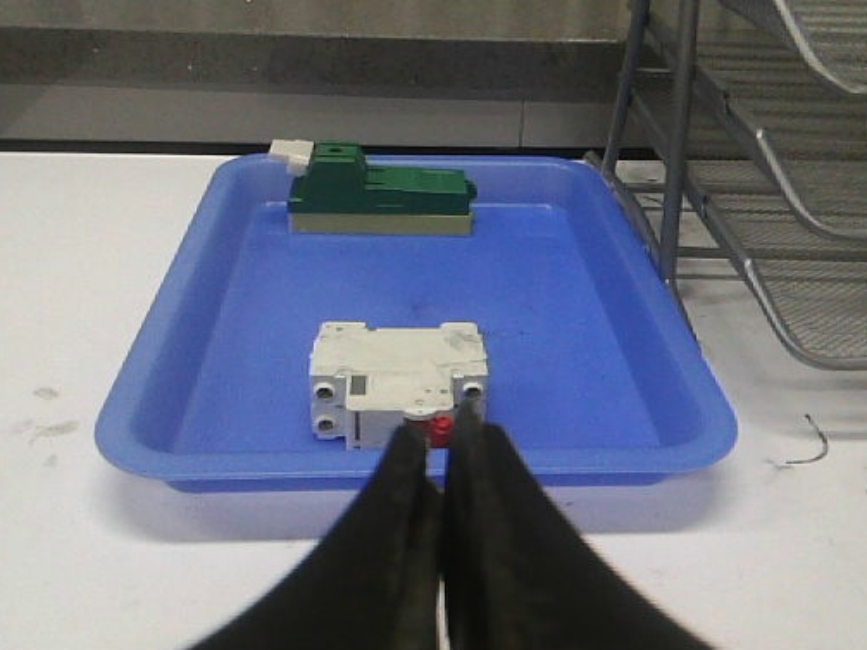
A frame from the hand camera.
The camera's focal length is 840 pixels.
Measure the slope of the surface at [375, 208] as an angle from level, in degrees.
85
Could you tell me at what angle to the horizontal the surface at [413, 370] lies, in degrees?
1
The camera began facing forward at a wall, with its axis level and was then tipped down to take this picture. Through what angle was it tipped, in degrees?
33
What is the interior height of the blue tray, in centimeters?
2.9
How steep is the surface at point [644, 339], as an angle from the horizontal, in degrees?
68
